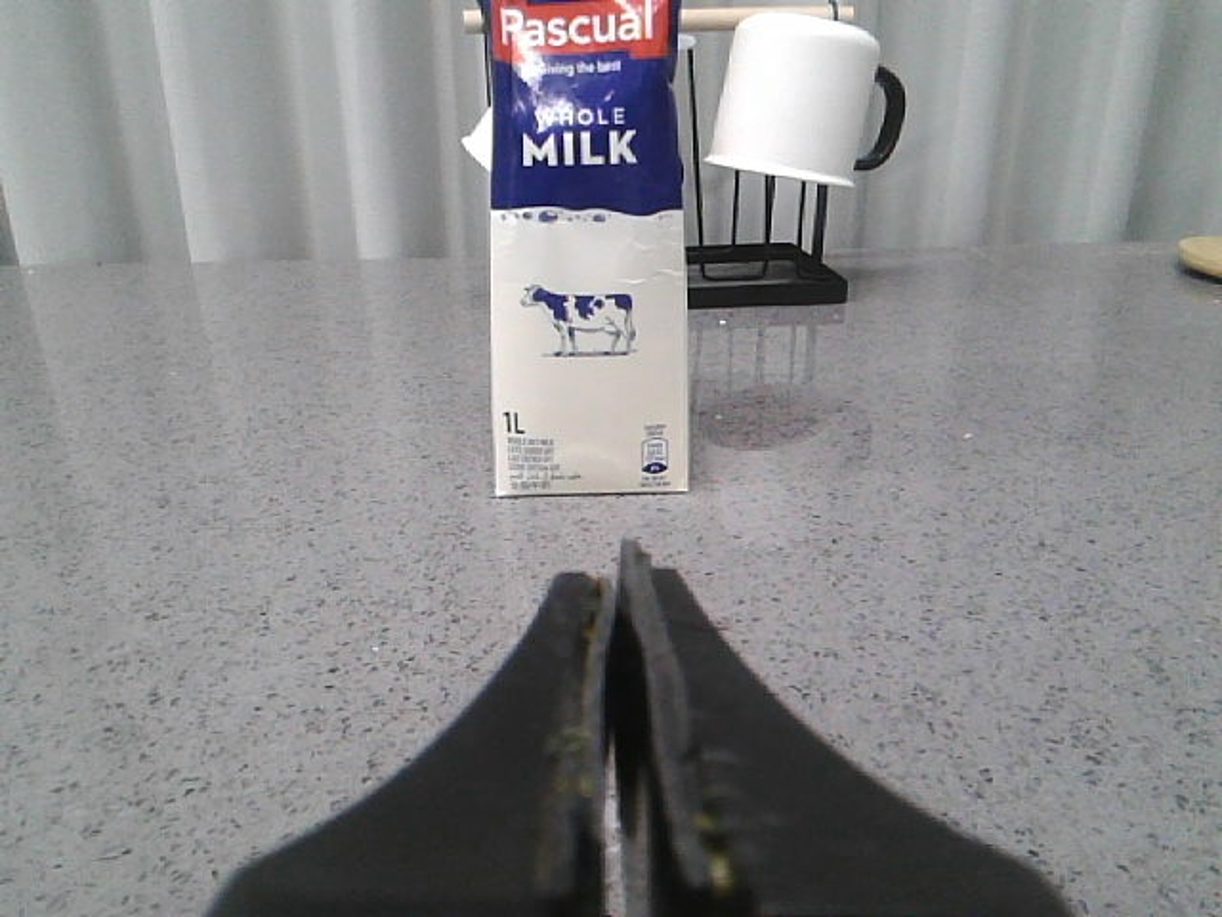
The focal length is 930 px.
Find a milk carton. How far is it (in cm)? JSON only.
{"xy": [587, 170], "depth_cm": 30.3}
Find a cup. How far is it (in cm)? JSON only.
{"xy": [804, 75], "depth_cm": 53.3}
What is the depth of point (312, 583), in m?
0.304
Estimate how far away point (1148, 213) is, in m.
0.801
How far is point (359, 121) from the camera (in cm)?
72.6
